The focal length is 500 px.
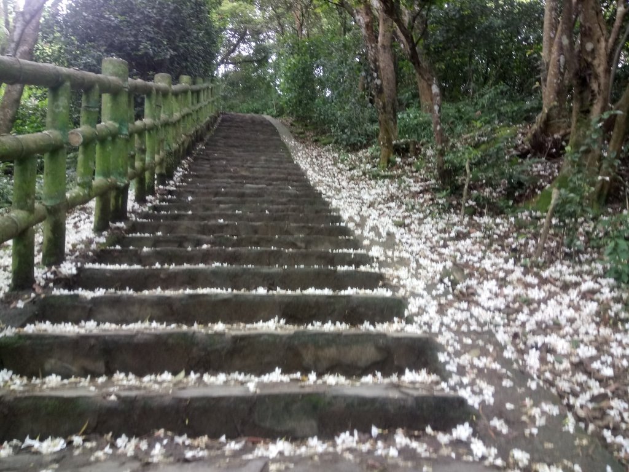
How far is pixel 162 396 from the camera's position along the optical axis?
85.0 inches

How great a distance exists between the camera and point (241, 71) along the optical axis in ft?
88.1

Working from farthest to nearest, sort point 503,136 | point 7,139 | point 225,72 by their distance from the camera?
point 225,72, point 503,136, point 7,139

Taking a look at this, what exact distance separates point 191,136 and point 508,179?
5.78 meters

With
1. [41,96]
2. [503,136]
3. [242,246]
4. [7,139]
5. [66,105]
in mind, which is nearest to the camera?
[7,139]

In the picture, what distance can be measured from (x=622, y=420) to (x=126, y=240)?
138 inches

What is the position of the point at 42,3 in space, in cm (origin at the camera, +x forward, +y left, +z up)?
(671, 368, 313)

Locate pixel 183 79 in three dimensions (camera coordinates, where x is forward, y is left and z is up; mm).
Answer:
(8570, 2248, 2692)

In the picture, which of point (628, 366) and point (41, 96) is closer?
point (628, 366)

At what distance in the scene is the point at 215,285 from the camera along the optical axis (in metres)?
3.39

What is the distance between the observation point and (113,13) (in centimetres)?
919

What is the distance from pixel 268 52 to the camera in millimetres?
25609

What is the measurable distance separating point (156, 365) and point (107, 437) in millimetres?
462

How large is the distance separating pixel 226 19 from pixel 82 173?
19.3 m

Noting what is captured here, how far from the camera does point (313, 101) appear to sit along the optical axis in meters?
14.8

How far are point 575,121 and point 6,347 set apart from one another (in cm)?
518

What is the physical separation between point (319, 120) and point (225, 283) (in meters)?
11.7

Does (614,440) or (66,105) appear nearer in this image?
(614,440)

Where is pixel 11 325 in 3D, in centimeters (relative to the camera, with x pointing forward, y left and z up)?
(254, 154, -46)

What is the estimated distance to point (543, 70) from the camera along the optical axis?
26.2ft

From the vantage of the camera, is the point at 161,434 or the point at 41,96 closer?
the point at 161,434

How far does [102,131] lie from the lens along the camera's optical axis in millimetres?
3744

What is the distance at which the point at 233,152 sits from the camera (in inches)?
395
